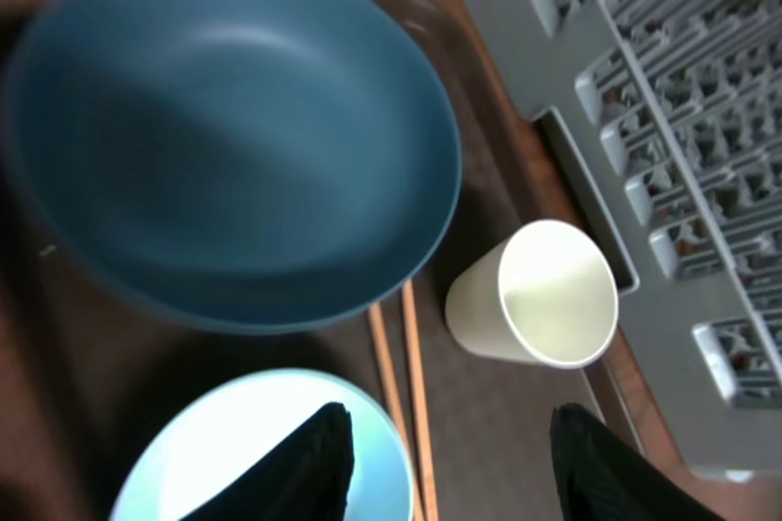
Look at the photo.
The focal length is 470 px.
I want to add a text label beside the pale cup at (540,295) on its side facing the gripper. Should it go to the right or left of the pale cup at (540,295)?
Answer:
left
Would rotating the camera to the right push the big dark blue bowl at (230,145) further from the centre of view?
Answer:
yes
